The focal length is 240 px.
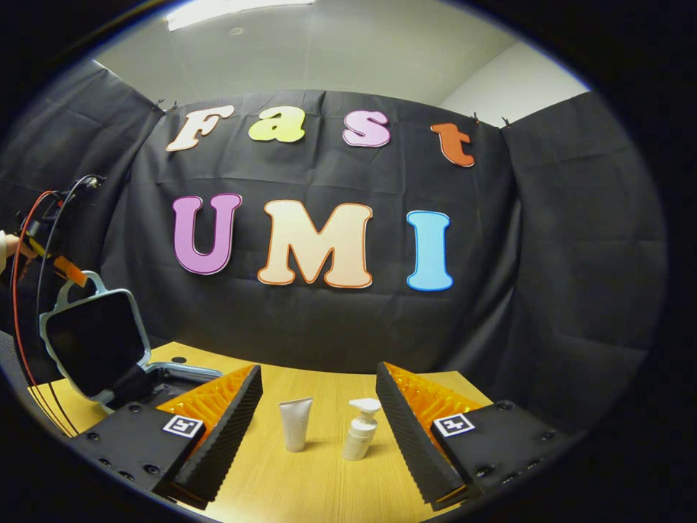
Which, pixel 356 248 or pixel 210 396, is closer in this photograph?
pixel 210 396

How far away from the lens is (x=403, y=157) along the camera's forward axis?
0.89 meters

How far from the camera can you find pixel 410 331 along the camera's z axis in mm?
725

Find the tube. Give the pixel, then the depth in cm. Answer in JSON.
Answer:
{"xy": [295, 424], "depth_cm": 28.0}

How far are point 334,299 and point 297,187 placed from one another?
47.8 centimetres

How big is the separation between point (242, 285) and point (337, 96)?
3.925 feet

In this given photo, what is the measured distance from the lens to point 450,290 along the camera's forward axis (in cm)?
75.9

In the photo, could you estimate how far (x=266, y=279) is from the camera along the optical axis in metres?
0.71

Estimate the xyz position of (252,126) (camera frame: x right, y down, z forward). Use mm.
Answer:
(-423, -729, 846)

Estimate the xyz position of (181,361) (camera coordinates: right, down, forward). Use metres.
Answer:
(-0.566, 0.394, 0.579)

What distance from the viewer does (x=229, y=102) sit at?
2.900ft

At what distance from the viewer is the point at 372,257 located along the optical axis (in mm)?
758

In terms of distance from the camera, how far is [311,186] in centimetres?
81.3

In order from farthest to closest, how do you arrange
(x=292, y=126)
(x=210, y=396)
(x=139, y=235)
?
1. (x=292, y=126)
2. (x=139, y=235)
3. (x=210, y=396)

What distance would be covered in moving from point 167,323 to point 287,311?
20.63 inches

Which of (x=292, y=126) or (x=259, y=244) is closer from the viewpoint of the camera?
(x=259, y=244)

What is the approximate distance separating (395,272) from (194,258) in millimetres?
691

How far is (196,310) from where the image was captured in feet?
2.22
